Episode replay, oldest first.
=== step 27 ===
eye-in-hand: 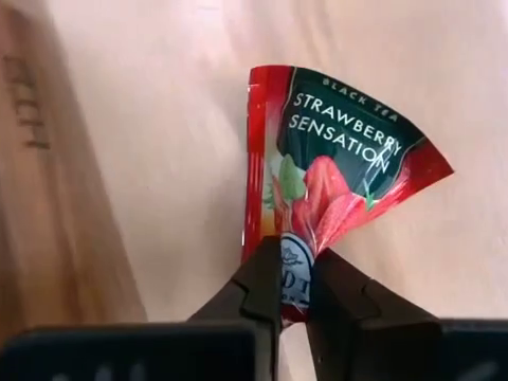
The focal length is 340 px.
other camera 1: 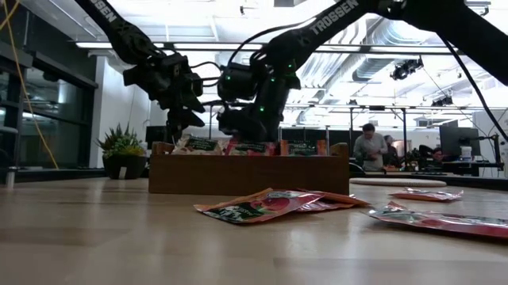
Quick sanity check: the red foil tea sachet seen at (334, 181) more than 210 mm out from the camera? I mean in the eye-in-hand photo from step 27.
Nope.

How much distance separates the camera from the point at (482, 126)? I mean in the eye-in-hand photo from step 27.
87 mm.

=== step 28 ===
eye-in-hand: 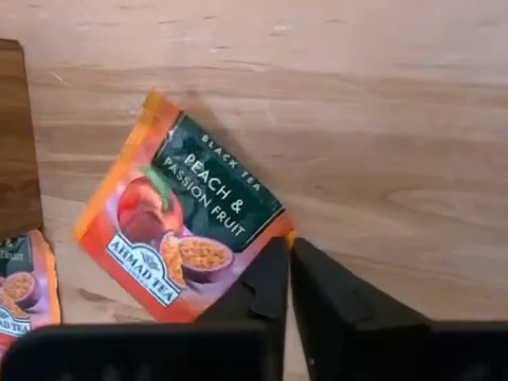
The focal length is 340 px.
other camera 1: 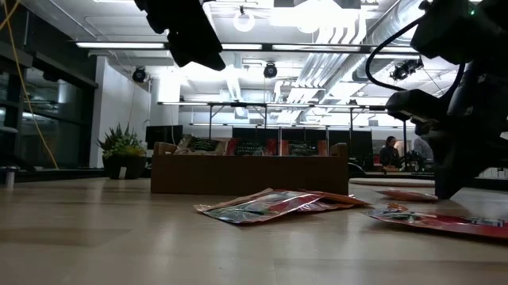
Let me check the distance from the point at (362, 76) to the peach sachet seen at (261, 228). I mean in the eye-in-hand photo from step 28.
49 mm.

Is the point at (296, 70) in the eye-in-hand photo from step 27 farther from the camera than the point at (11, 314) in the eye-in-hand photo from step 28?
Nope.

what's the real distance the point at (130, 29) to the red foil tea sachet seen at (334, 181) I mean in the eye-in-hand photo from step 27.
70 mm.

